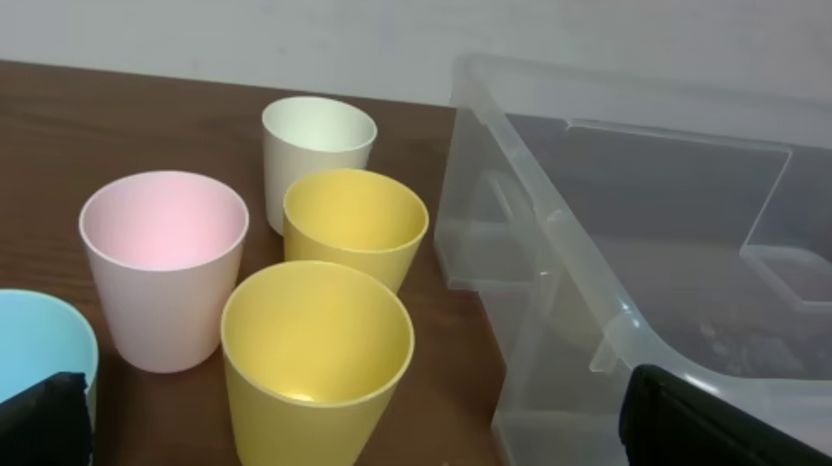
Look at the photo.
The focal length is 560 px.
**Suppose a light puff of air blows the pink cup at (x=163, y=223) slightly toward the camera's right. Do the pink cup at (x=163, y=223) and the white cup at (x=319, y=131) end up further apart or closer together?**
Closer together

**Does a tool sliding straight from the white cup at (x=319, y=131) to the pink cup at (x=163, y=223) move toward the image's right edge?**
No

